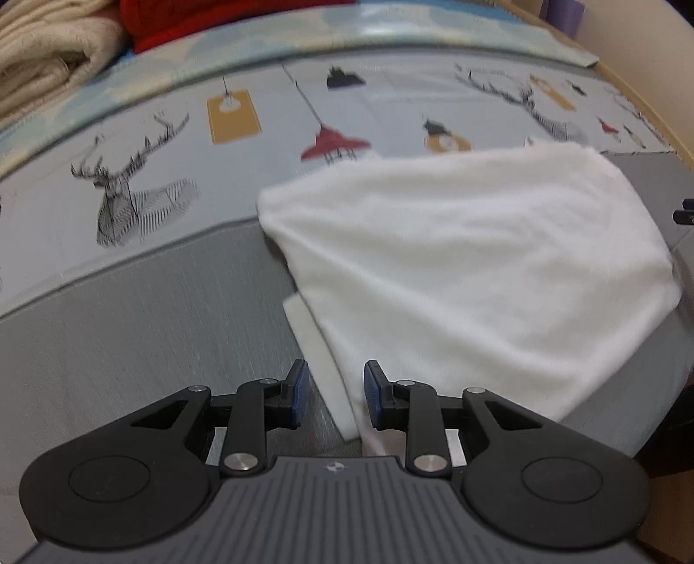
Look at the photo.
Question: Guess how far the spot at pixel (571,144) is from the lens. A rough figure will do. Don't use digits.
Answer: thirty-three centimetres

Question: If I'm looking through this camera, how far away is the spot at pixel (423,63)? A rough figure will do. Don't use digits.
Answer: forty-four centimetres

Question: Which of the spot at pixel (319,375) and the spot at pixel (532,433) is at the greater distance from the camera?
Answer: the spot at pixel (319,375)

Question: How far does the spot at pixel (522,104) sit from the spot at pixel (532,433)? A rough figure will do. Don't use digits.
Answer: fifty-five centimetres

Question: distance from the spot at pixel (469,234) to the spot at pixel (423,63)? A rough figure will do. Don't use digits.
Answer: forty centimetres

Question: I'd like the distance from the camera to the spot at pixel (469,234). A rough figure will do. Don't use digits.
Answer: twenty-four centimetres

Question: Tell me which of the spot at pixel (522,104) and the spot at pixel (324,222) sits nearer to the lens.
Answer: the spot at pixel (324,222)

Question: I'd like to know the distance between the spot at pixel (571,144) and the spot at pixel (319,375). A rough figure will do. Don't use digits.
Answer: forty-four centimetres

